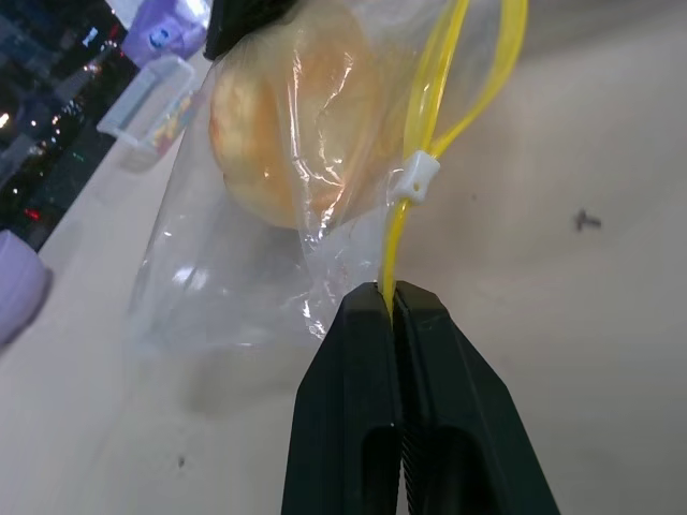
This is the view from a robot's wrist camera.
Question: Give the depth of the orange snack at (x=287, y=118) relative to the camera. Answer in metres. Tell me briefly.
Answer: It's roughly 0.131 m from the lens.

Question: Can you estimate how far the spot at pixel (x=495, y=245) is from the spot at pixel (x=602, y=189) (metres)? Tell me briefly.
Answer: Roughly 0.038 m in a straight line.

Question: Work out whether the spot at pixel (x=568, y=98) or the spot at pixel (x=310, y=116) is the more distant one. Tell me briefly.
Answer: It would be the spot at pixel (x=568, y=98).

Question: Checking: how far is the spot at pixel (x=67, y=323) from my camera right now (metres)? Tell me briefly.
Answer: 0.349 m or so.

Question: What's the depth to the spot at pixel (x=37, y=287) (metres)? Tell me briefly.
Answer: 0.400 m.

Question: Find the distance between the spot at pixel (x=420, y=318) and the camera. Answer in metres. Tell me briefly.
Answer: 0.077 m.

